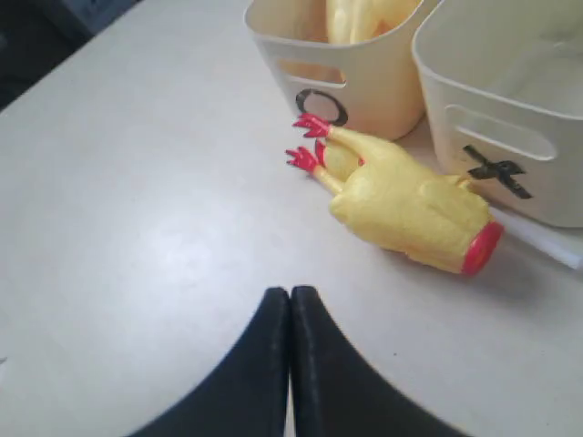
- Does the chicken at pixel (x=420, y=213) lie on the left-hand or right-hand side of the gripper?
- I'd say right.
- How far is it, along the gripper's heading, from the fingertips to the chicken at pixel (x=420, y=213)?
- 8.3 in from the fingertips.
- Along the approach direction, how far is the red feet at pixel (x=319, y=127) past the fingertips?
- 13.6 in more.
- Within 0.74 in, is the end effector aimed at the red feet at pixel (x=319, y=127)?
- No
